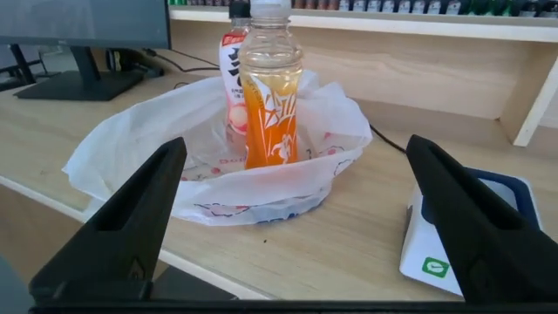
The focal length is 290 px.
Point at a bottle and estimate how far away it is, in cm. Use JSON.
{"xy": [270, 49], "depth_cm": 27.7}
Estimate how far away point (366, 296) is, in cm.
25.1
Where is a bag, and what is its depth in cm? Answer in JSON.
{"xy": [229, 195], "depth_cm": 30.3}
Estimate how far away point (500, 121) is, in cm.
54.6
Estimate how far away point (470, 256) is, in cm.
8.0
